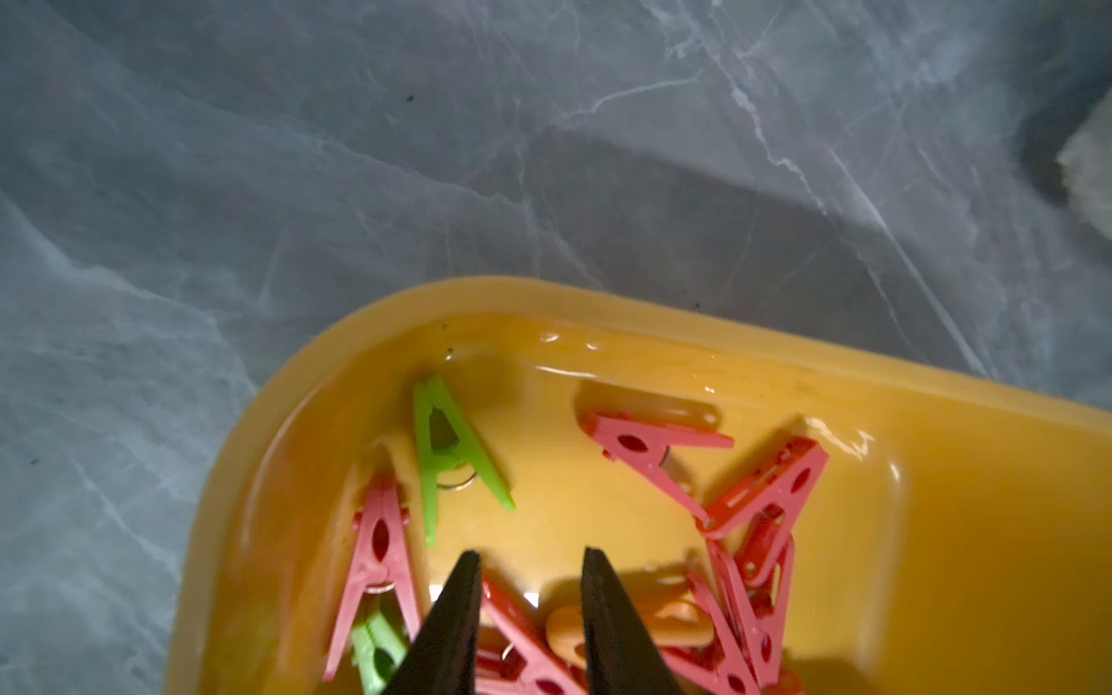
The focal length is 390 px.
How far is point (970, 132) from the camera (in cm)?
17.2
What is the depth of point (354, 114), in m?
0.122
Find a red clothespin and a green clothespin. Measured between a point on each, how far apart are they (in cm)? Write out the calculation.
Red clothespin: pixel (380, 570), depth ≈ 11.7 cm
Green clothespin: pixel (442, 457), depth ≈ 12.2 cm
Gap in the image plane ≈ 3.5 cm
Depth gap = 12.2 - 11.7 = 0.5 cm
Straight-line distance = √(gap in the image plane² + depth gap²) = √(3.5² + 0.5²) = 3.5 cm
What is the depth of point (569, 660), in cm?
13.2
